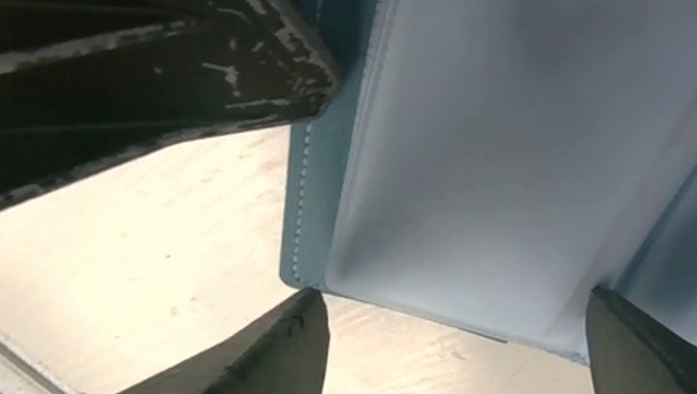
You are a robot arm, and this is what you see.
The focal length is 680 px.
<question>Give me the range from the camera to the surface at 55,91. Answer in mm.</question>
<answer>Maybe 95 millimeters.</answer>
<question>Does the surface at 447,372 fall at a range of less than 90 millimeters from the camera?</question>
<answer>No.</answer>
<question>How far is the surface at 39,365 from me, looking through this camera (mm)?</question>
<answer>Looks like 243 millimeters.</answer>
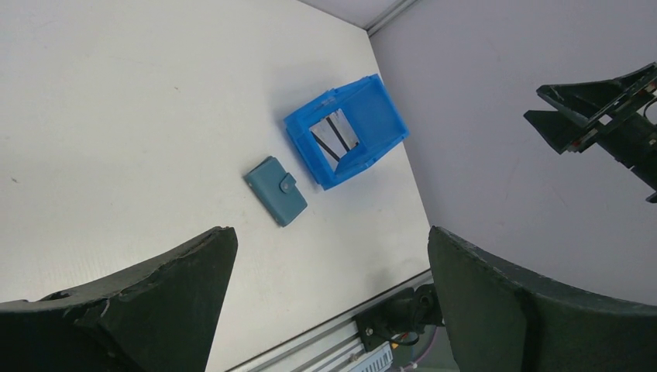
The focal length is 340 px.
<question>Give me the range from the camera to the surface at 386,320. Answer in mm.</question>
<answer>Maybe 653 millimeters.</answer>
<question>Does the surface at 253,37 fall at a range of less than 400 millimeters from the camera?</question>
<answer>No.</answer>
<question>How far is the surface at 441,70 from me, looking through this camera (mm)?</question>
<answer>Looks like 896 millimeters.</answer>
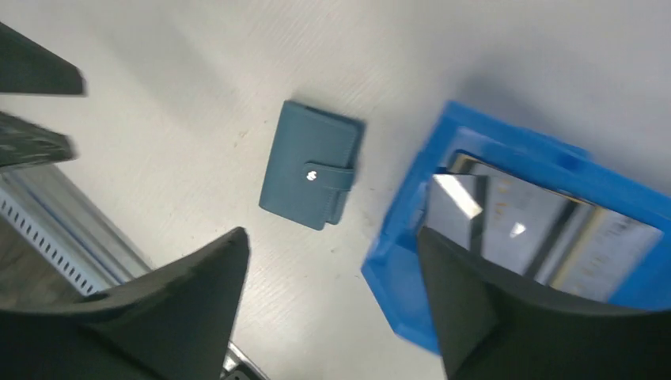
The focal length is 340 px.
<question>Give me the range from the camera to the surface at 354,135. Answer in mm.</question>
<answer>Maybe 293 millimeters.</answer>
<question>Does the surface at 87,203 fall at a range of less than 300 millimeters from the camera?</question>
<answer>No.</answer>
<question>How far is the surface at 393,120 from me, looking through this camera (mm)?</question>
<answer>Looks like 297 millimeters.</answer>
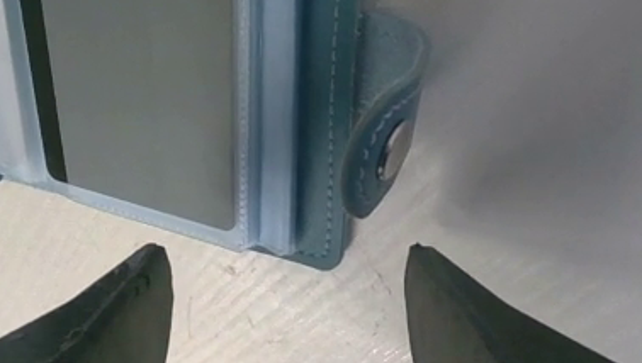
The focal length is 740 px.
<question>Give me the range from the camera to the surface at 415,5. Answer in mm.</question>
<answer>Maybe 141 millimeters.</answer>
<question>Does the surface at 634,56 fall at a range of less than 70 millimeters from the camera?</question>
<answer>No.</answer>
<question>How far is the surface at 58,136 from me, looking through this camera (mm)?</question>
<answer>Looks like 177 millimeters.</answer>
